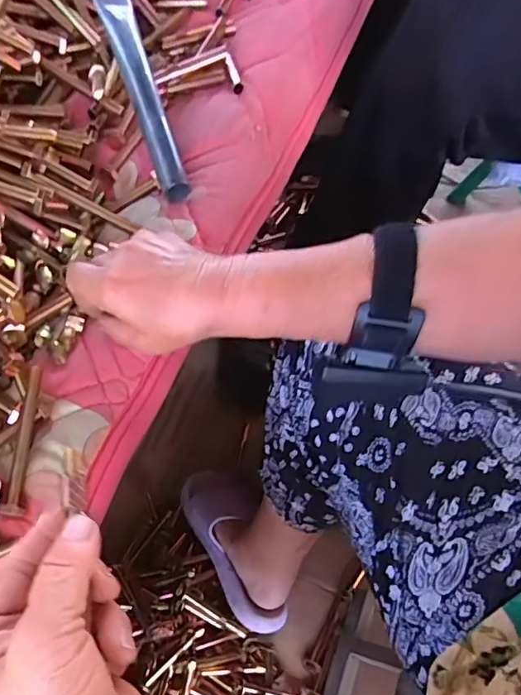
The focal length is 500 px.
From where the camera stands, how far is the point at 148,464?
0.83m

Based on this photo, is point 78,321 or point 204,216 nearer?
point 78,321

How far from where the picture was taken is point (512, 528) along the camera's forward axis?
0.38 metres

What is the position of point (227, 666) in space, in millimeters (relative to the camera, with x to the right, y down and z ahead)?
(-44, 419, 582)

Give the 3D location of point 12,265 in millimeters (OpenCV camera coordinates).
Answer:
(-194, -58, 377)

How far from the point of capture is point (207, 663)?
0.57 metres

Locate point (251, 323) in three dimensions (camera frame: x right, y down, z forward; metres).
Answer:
(-0.012, -0.006, 0.325)

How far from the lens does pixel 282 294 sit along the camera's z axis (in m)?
0.32

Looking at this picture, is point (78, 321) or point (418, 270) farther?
point (78, 321)

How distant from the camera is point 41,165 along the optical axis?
419 mm

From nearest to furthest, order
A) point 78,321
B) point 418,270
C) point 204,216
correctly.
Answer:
point 418,270, point 78,321, point 204,216

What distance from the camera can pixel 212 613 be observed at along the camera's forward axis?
59.6 centimetres

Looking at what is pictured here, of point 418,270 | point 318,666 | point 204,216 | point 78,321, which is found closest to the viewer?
point 418,270

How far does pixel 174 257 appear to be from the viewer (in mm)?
337

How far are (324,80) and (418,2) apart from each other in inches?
5.65

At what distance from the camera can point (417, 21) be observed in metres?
0.73

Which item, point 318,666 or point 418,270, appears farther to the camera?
point 318,666

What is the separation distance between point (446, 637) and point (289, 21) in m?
0.62

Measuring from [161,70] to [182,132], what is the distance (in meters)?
0.09

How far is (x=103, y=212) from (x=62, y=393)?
0.16m

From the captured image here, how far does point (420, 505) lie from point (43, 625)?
0.32 m

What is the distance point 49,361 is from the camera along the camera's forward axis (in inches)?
13.79

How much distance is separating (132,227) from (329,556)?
21.17 inches
